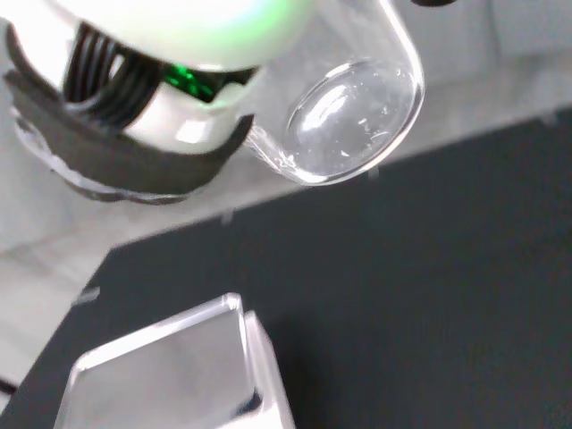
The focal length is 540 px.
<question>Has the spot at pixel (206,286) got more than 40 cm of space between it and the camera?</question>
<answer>Yes.</answer>
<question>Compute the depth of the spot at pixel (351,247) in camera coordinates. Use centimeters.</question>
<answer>The spot at pixel (351,247) sits about 70.3 cm away.</answer>
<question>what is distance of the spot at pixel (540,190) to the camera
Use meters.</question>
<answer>Estimated at 0.663 m.</answer>
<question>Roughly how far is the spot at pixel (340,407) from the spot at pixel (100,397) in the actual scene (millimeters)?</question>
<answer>Just about 219 mm.</answer>
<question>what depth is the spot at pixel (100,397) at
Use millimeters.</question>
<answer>I'd say 506 mm.</answer>
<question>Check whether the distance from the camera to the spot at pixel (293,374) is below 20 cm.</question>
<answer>No.</answer>
